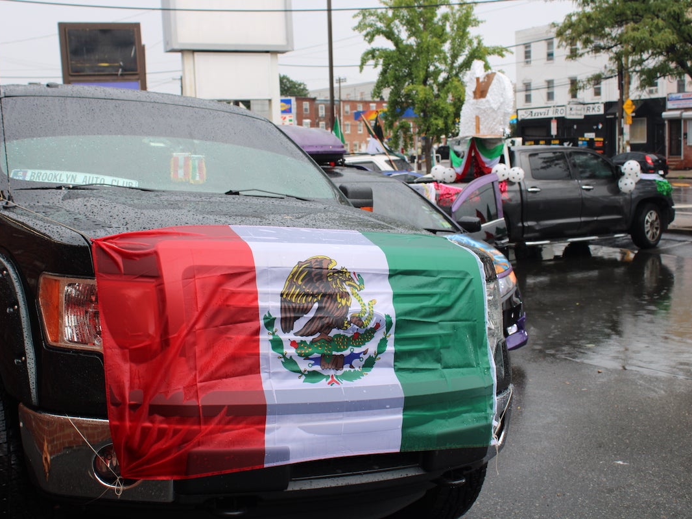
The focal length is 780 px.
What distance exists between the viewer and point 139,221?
2.81 metres

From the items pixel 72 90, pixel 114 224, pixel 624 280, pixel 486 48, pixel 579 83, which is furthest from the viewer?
pixel 486 48

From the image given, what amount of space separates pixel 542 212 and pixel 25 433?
36.5 ft

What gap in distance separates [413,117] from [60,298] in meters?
35.4

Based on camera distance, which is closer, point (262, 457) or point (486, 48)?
point (262, 457)

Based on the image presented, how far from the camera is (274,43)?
32519mm

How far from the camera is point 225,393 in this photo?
7.70ft

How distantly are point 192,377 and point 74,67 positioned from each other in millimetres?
29366

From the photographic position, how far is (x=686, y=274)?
11347 mm

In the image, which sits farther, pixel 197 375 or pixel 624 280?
pixel 624 280

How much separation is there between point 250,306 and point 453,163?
496 inches

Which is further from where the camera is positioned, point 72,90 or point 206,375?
point 72,90

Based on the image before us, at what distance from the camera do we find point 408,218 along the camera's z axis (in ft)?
24.5

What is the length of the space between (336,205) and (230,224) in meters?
1.18

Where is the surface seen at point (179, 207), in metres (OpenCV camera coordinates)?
(-0.67, -0.21, 3.15)

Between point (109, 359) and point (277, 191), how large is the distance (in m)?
1.80

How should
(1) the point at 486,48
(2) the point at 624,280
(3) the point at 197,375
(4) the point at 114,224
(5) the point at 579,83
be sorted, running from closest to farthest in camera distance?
(3) the point at 197,375, (4) the point at 114,224, (2) the point at 624,280, (5) the point at 579,83, (1) the point at 486,48

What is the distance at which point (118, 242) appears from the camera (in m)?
2.41

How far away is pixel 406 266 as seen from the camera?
2683 millimetres

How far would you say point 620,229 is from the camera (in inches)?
535

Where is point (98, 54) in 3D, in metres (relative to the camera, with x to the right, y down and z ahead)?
(-9.35, -7.75, 29.37)

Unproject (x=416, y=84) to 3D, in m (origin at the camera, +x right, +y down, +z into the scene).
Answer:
(3.01, -7.44, 33.33)

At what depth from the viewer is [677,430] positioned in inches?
199
